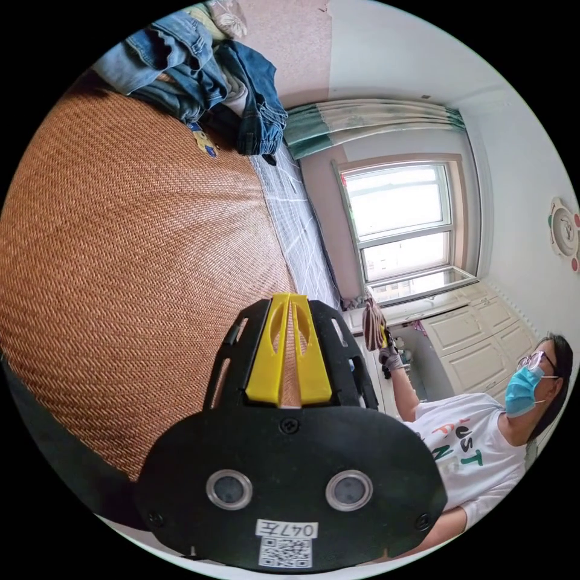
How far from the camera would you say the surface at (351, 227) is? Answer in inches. I'd estimate 95.6 in.
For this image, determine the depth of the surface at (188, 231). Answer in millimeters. Looks like 225 mm.
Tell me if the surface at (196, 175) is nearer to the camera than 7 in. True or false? False
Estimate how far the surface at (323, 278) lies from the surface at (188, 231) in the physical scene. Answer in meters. Around 1.778 m, point to point.
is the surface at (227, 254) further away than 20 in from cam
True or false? False
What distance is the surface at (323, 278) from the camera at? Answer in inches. The surface at (323, 278) sits about 75.7 in away.
